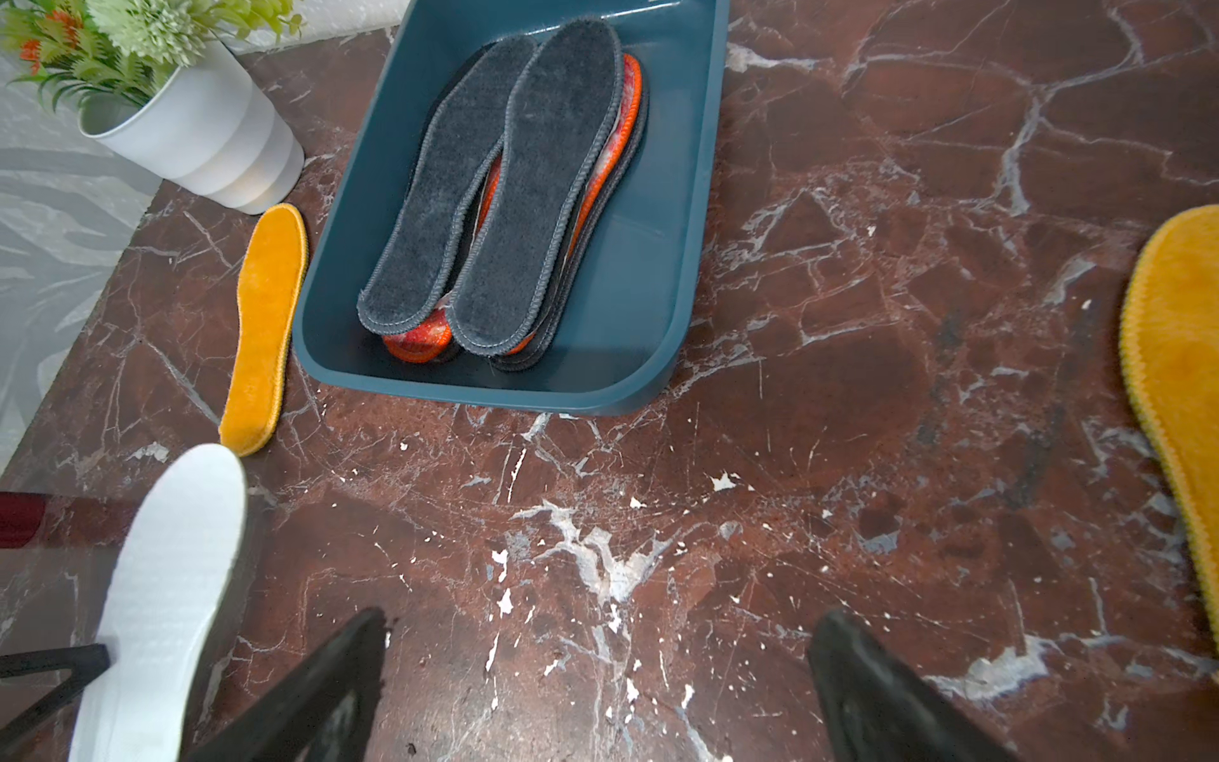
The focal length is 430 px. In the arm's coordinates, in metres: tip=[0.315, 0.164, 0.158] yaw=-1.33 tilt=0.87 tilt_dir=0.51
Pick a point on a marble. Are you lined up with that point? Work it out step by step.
Marble: pixel (886, 453)
Where the gripper would land, going straight down: (681, 590)
Error right in the image ≈ 0.107 m
Error up in the image ≈ 0.061 m
Image right, in the arm's axes = (cos(yaw), sin(yaw)) = (cos(-1.33), sin(-1.33)) = (0.238, -0.971)
Image up, in the arm's axes = (-sin(yaw), cos(yaw)) = (0.971, 0.238)
Move = error right × image right + error up × image up = 0.107 × (0.238, -0.971) + 0.061 × (0.971, 0.238) = (0.085, -0.089) m
Goal = tip + move = (0.315, 0.164) + (0.085, -0.089) = (0.400, 0.075) m
Length of the move = √(0.085² + (-0.089)²) = 0.123 m
Lined up (within 0.02 m)? 0.123 ≥ 0.02, so no
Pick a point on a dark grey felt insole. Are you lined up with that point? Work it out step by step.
Dark grey felt insole: pixel (463, 138)
Where the gripper would land, going straight down: (681, 590)
Error right in the image ≈ -0.138 m
Error up in the image ≈ 0.287 m
Image right, in the arm's axes = (cos(yaw), sin(yaw)) = (cos(-1.33), sin(-1.33)) = (0.238, -0.971)
Image up, in the arm's axes = (-sin(yaw), cos(yaw)) = (0.971, 0.238)
Move = error right × image right + error up × image up = -0.138 × (0.238, -0.971) + 0.287 × (0.971, 0.238) = (0.246, 0.202) m
Goal = tip + move = (0.315, 0.164) + (0.246, 0.202) = (0.561, 0.366) m
Length of the move = √(0.246² + 0.202²) = 0.318 m
Lined up (within 0.02 m)? 0.318 ≥ 0.02, so no
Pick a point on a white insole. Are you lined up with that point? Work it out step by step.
White insole: pixel (184, 538)
Where the gripper would land, going straight down: (681, 590)
Error right in the image ≈ -0.337 m
Error up in the image ≈ 0.023 m
Image right, in the arm's axes = (cos(yaw), sin(yaw)) = (cos(-1.33), sin(-1.33)) = (0.238, -0.971)
Image up, in the arm's axes = (-sin(yaw), cos(yaw)) = (0.971, 0.238)
Move = error right × image right + error up × image up = -0.337 × (0.238, -0.971) + 0.023 × (0.971, 0.238) = (-0.058, 0.333) m
Goal = tip + move = (0.315, 0.164) + (-0.058, 0.333) = (0.257, 0.497) m
Length of the move = √((-0.058)² + 0.333²) = 0.338 m
Lined up (within 0.02 m)? 0.338 ≥ 0.02, so no
